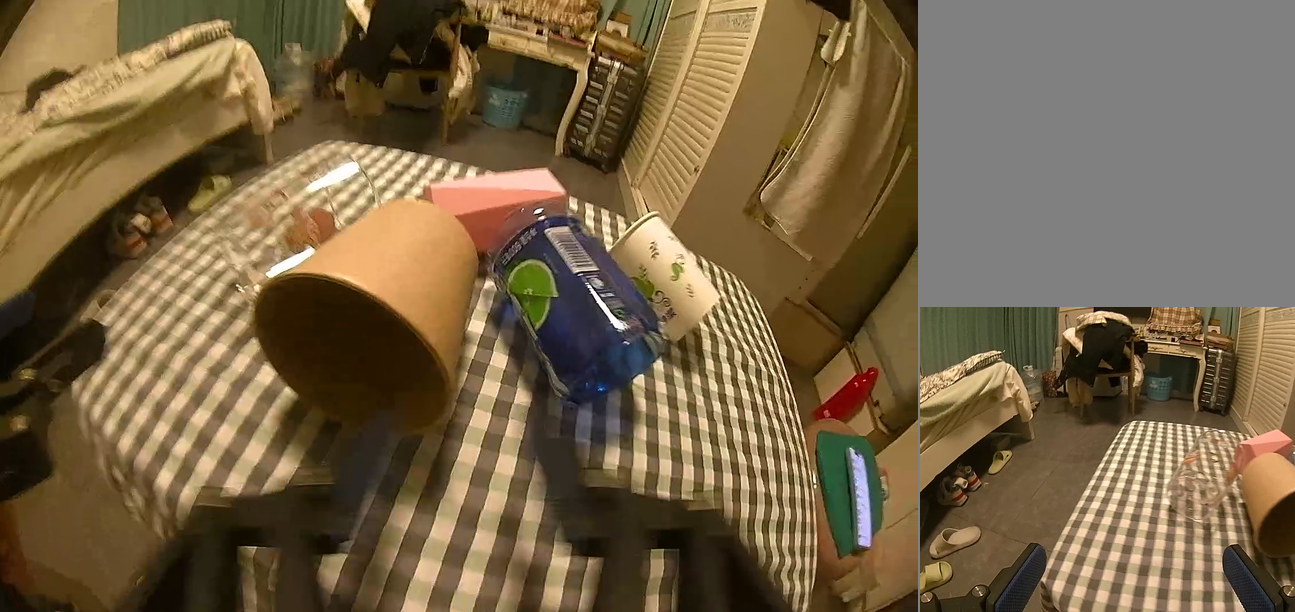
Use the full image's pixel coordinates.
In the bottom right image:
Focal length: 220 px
What's the length of the vector from point 1273,375 to the checked tablecloth at 1142,559, in centimetres? Format: JSON
Answer: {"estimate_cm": 155.9}
What depth would a depth sensor at the camera report for point 1060,414, in centimetres? Format: JSON
Answer: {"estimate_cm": 200.2}
Distance of point 1034,496 relative to point 1010,473, in centimetres? Format: JSON
Answer: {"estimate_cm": 30.1}
Point 1060,414 and point 1097,486: distance, in centimetres? Format: JSON
Answer: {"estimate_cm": 185.7}
i need the depth for the checked tablecloth at 1142,559
In centimetres, please. Format: JSON
Answer: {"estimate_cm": 16.7}
Where along the depth axis is point 1034,496, counting from the camera, in centimetres? Format: JSON
Answer: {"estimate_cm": 100.6}
Measure how far point 1204,400 and point 1188,384 are from each other. In centimetres, please. Format: JSON
Answer: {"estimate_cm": 34.8}
Point 1097,486: less than 40 cm from camera? Format: JSON
Answer: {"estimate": true}
